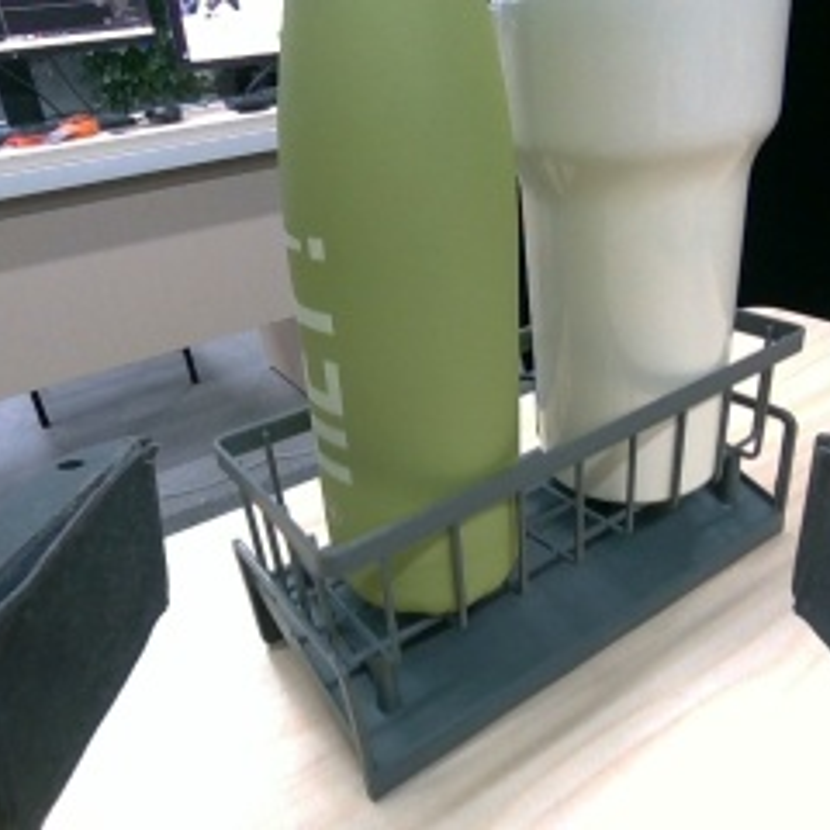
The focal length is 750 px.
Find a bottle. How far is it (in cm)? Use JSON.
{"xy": [392, 105], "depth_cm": 18.4}
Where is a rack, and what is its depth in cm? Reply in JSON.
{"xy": [420, 676], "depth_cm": 27.5}
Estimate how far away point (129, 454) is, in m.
0.091
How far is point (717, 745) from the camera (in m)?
0.259
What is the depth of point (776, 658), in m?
0.291
